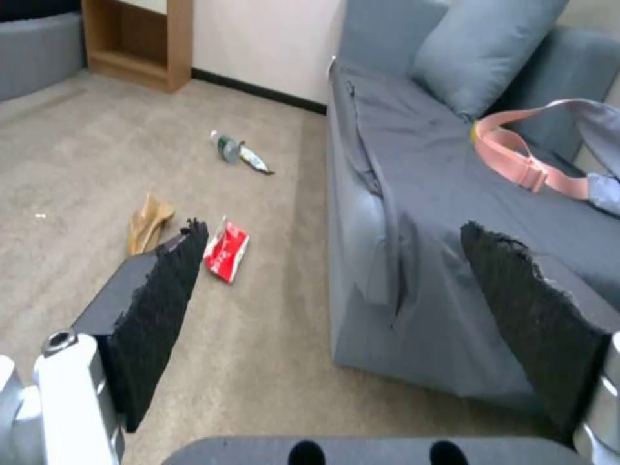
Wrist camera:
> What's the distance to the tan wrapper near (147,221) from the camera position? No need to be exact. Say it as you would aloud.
seventy-seven centimetres
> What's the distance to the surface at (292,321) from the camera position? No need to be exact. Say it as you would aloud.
seventy-four centimetres
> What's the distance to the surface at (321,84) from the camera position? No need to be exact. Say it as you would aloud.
one hundred eighty-eight centimetres
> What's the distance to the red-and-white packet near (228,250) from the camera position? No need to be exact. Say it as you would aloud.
eighty-two centimetres
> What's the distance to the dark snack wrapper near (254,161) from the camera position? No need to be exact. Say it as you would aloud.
one hundred twenty-three centimetres
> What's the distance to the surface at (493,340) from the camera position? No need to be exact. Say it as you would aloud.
fifty-one centimetres
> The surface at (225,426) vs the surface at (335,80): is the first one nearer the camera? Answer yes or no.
yes
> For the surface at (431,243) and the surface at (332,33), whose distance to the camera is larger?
the surface at (332,33)
